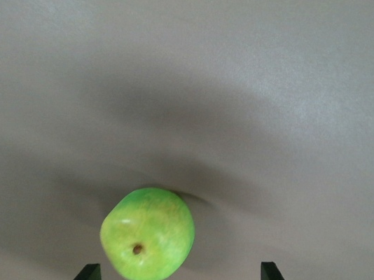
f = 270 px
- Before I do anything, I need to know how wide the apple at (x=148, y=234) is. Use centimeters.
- 8.0 centimeters
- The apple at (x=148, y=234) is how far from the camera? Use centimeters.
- 20.7 centimeters
